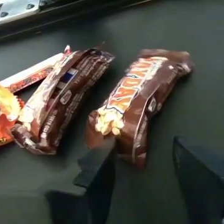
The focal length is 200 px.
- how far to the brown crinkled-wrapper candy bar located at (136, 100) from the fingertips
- ~0.027 m
